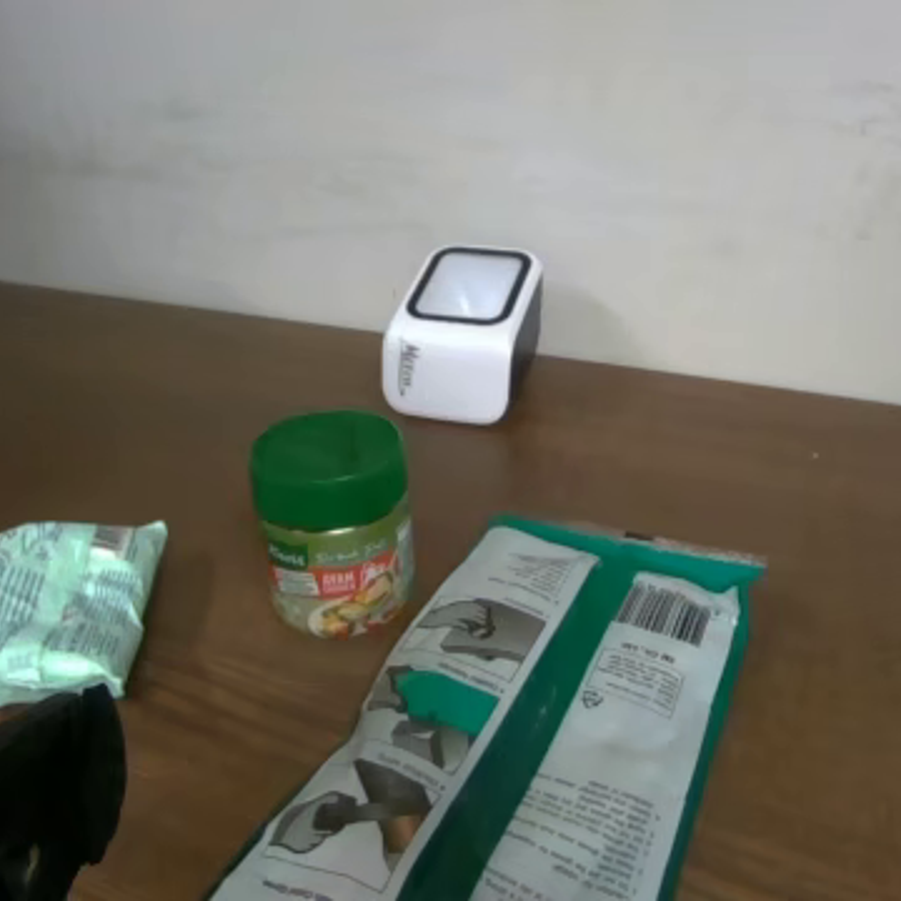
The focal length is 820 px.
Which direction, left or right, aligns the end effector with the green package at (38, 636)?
left
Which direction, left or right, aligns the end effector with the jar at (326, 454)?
left
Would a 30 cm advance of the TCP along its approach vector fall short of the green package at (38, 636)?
no
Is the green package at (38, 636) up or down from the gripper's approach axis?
down
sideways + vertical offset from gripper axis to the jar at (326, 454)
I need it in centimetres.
left by 7.4 and down by 7.3
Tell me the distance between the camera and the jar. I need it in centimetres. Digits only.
34.0
